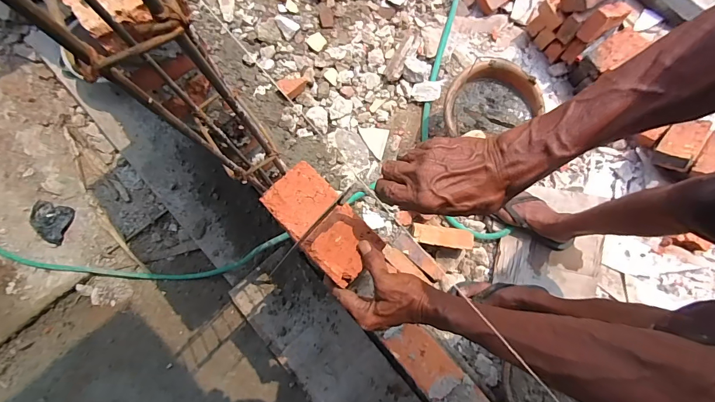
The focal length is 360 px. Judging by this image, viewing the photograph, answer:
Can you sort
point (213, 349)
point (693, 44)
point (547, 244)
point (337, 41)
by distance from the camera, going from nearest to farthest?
point (693, 44), point (547, 244), point (337, 41), point (213, 349)

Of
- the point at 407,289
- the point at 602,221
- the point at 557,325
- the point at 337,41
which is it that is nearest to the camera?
the point at 557,325

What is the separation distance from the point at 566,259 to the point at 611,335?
815 millimetres

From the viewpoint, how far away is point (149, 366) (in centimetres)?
139.1

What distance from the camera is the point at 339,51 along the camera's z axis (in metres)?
1.148

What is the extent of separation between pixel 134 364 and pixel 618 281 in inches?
66.31

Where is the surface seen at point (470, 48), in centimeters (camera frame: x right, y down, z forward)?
(35.5, -47.8, 113.8)

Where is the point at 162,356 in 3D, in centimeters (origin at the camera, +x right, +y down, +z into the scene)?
(-75.2, 59.9, 139.9)

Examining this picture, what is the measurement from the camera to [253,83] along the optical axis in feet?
3.691

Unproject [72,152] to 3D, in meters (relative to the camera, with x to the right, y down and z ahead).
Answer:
(-1.164, -0.199, 1.481)

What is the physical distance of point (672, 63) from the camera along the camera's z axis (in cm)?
26.6

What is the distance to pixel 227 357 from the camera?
55.06 inches

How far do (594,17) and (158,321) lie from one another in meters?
1.769

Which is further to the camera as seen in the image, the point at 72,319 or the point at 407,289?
the point at 72,319

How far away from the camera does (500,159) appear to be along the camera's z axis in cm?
33.0

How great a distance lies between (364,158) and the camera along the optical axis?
107.1 centimetres

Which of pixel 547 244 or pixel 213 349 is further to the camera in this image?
pixel 213 349

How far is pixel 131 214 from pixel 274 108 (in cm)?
81.3

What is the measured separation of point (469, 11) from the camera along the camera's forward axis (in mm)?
1173

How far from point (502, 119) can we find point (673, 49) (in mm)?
731

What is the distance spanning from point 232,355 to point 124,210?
28.35 inches

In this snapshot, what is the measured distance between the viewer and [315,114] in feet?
3.512

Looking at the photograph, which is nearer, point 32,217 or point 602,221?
point 602,221
